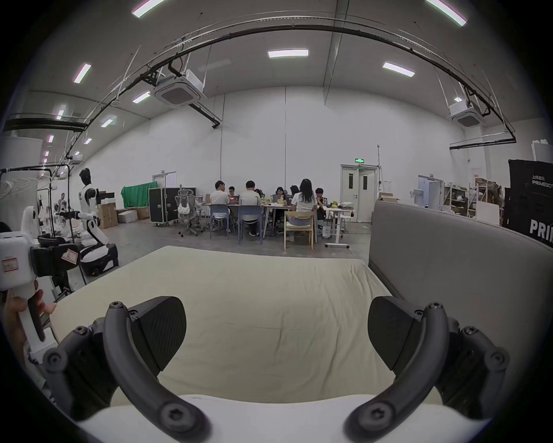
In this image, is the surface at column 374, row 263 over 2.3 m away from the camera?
no

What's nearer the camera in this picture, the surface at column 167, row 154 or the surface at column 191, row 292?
the surface at column 191, row 292

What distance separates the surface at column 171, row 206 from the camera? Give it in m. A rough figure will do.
roughly 5.0 m

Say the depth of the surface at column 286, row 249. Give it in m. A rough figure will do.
roughly 3.1 m

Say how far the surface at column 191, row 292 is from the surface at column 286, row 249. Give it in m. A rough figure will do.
roughly 2.3 m

